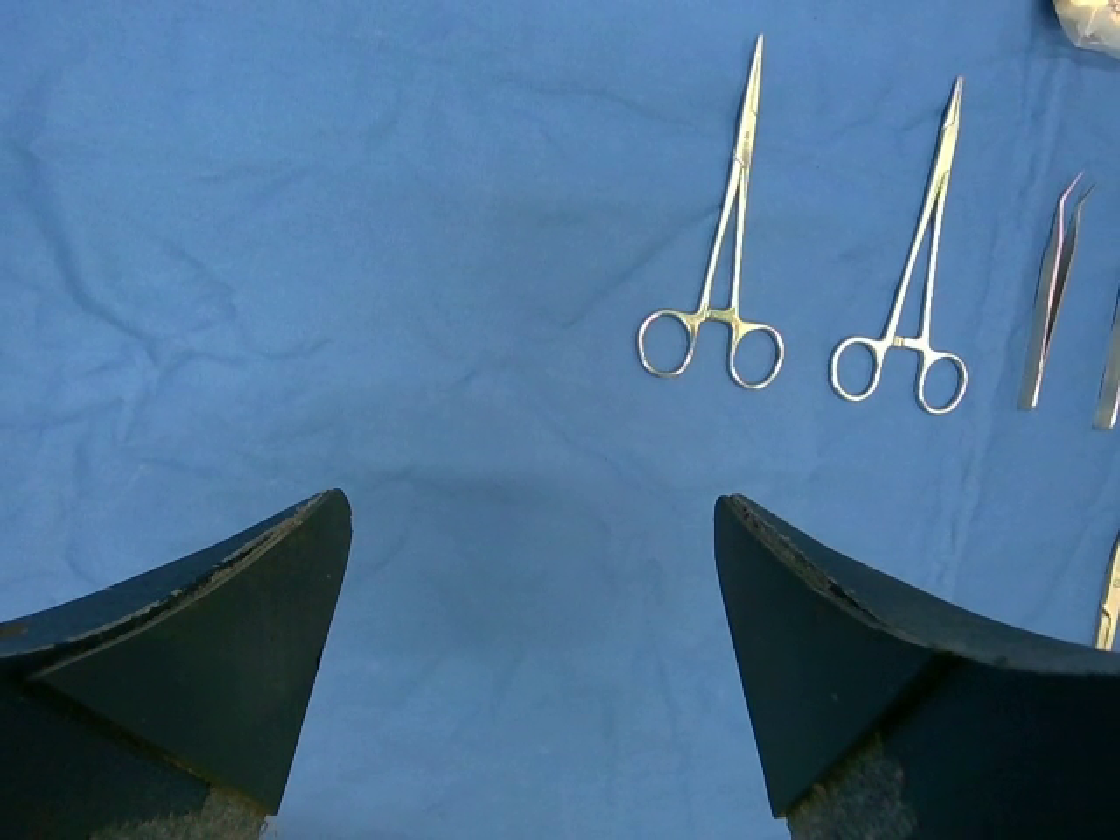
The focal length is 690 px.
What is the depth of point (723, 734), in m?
0.343
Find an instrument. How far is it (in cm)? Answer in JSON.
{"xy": [728, 315], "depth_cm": 31.9}
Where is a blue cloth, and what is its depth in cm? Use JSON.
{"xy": [356, 245], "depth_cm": 28.7}
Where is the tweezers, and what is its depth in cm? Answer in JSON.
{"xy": [1063, 235], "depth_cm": 34.6}
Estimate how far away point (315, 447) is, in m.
0.293
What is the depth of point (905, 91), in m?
0.323
